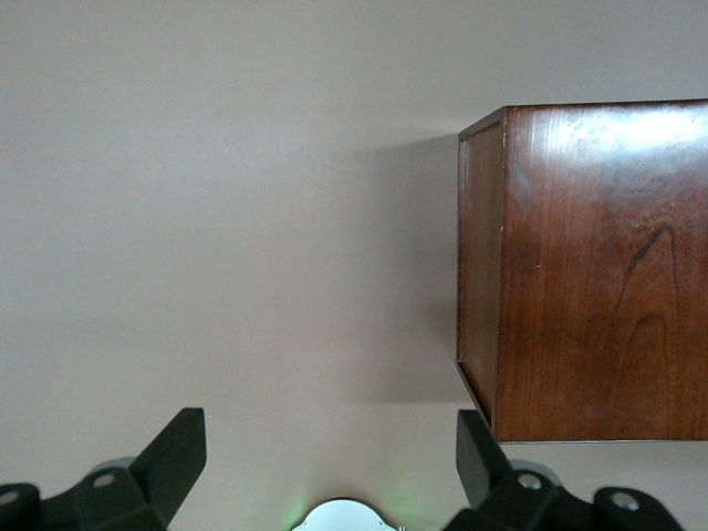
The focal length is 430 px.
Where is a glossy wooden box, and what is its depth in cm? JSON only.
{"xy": [620, 133], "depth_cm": 39.3}
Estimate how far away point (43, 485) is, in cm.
71.5
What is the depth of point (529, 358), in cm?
43.5
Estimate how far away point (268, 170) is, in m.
0.612
